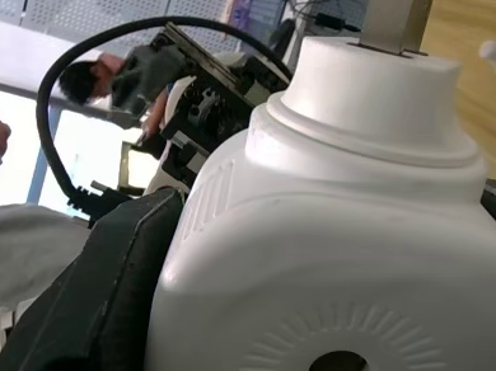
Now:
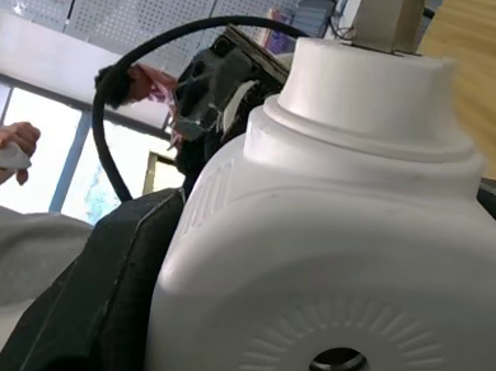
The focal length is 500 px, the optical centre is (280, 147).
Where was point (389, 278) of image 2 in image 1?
moved
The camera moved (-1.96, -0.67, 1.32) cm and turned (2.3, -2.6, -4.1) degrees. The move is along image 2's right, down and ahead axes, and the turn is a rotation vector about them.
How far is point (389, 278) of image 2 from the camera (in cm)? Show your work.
Match in image 1: it moved, so can't triangulate
Depth by eye: about 6.4 cm
